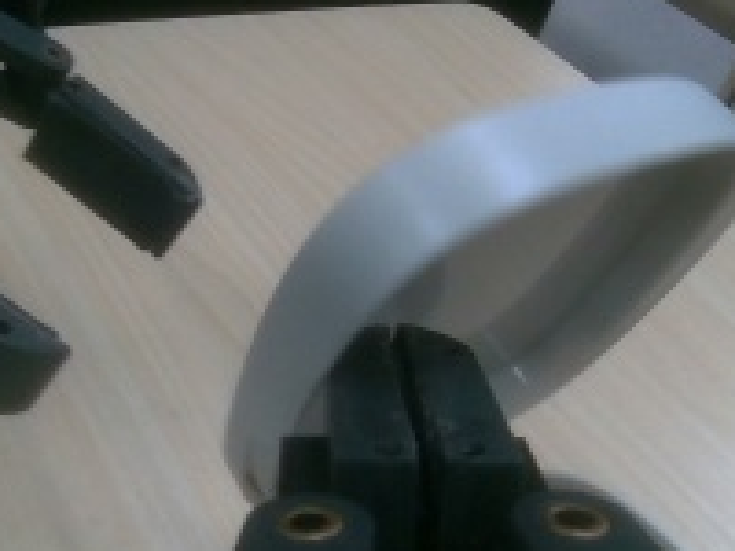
<question>dist the spot at pixel (x=722, y=60) to the spot at pixel (x=119, y=89)?
1: 383 centimetres
2: 210 centimetres</question>
<answer>2</answer>
<question>So how far away from us is the spot at pixel (x=538, y=534) in this picture?
1: 3 centimetres
2: 7 centimetres
3: 2 centimetres
4: 14 centimetres</question>
<answer>2</answer>
<question>depth of the spot at pixel (x=90, y=413)
1: 12 centimetres
2: 26 centimetres
3: 5 centimetres</question>
<answer>2</answer>
<question>Could you check which is nearer to the camera, the spot at pixel (x=630, y=49) or the spot at pixel (x=189, y=328)?
1: the spot at pixel (x=630, y=49)
2: the spot at pixel (x=189, y=328)</question>
<answer>2</answer>
